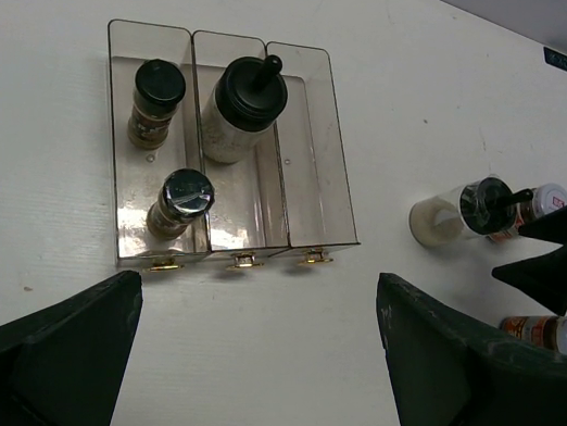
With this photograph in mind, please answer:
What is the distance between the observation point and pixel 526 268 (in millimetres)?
437

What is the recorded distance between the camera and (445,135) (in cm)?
62.5

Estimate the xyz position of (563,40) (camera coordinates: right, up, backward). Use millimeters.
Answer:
(495, 304, -775)

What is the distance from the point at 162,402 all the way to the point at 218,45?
36.6 centimetres

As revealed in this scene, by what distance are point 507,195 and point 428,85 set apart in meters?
0.228

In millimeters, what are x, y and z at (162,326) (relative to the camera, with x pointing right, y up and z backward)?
(-118, -111, -408)

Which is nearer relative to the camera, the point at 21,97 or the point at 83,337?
the point at 83,337

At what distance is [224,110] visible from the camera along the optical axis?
1.247ft

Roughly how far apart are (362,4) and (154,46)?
321 mm

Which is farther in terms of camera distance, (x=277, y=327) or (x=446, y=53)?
(x=446, y=53)

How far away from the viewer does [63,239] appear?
391 mm

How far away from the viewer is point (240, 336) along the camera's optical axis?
0.436m

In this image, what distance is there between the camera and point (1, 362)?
0.072 meters

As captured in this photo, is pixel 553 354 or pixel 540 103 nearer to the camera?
pixel 553 354

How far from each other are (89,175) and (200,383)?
23.1 cm

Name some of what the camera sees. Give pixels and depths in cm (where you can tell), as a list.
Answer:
- wider black-capped jar [244, 109]: 37.1 cm
- clear rack [313, 153]

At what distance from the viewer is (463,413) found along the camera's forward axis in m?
0.080

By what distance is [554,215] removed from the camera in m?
0.483
